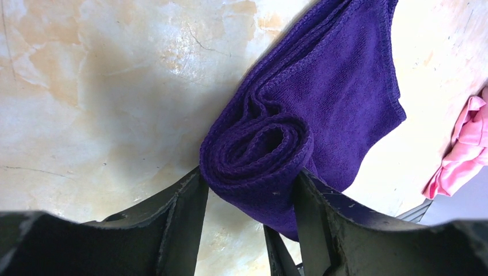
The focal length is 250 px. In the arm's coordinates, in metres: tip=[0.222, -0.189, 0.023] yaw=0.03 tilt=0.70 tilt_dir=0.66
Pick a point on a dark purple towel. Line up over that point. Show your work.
Dark purple towel: pixel (312, 109)
Going straight down, the gripper lands at: (248, 170)
Offset right in the picture ≈ 0.057 m
Offset up in the picture ≈ 0.024 m
Picture right, in the arm's axes = (cos(yaw), sin(yaw)) = (cos(0.03), sin(0.03)) = (1.000, 0.030)
Picture up, in the arm's axes = (-sin(yaw), cos(yaw)) = (-0.030, 1.000)
Move = offset right × picture right + offset up × picture up = 0.057 × (1.000, 0.030) + 0.024 × (-0.030, 1.000) = (0.056, 0.026) m
Goal = tip + move = (0.222, -0.189) + (0.056, 0.026) = (0.278, -0.163) m
Length of the move = √(0.056² + 0.026²) = 0.062 m
Lined up to begin with (within 0.02 m)? 0.062 ≥ 0.02, so no
